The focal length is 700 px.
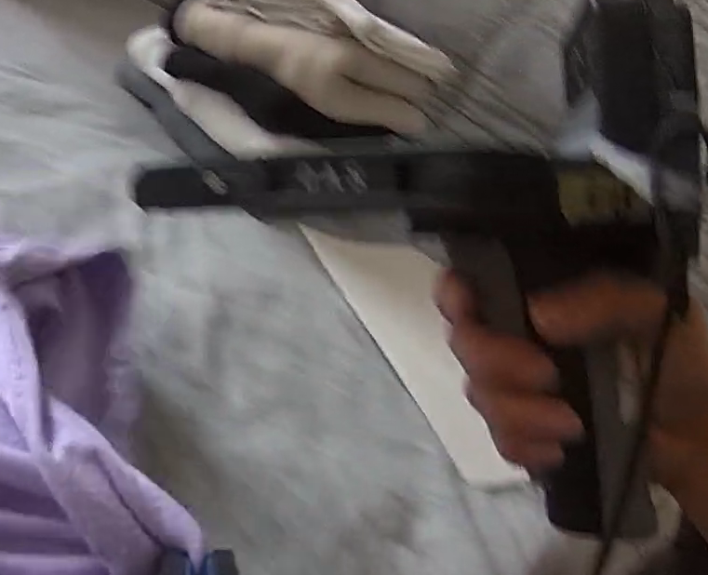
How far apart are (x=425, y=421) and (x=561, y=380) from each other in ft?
0.624

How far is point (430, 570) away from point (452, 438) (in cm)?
11.4

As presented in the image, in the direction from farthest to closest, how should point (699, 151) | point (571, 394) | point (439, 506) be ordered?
point (439, 506)
point (571, 394)
point (699, 151)

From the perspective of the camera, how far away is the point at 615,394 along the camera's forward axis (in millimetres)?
227

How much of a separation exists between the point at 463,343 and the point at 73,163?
30.4cm

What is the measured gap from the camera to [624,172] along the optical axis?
0.183m

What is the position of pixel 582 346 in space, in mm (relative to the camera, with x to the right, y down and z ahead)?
(77, 17, 224)

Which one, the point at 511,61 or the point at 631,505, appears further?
the point at 511,61

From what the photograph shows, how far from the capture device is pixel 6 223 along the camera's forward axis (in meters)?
0.328

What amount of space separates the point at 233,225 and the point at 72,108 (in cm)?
16.1

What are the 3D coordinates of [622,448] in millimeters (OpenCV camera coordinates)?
(98, 52, 230)

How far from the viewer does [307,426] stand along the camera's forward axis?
0.338 metres

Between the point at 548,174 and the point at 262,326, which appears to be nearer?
the point at 548,174

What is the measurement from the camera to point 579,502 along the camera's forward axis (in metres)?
0.239

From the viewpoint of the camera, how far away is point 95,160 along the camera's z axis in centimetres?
44.7

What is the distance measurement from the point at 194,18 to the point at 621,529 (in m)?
0.456

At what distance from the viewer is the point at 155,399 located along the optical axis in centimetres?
28.6

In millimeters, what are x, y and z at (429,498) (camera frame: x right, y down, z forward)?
(42, 108, 352)

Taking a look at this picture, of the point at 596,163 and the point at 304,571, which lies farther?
the point at 304,571

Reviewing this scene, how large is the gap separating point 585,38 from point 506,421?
0.131 metres

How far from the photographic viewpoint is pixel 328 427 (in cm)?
35.0

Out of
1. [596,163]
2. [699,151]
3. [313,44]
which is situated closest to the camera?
[699,151]

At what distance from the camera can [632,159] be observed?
0.184 m
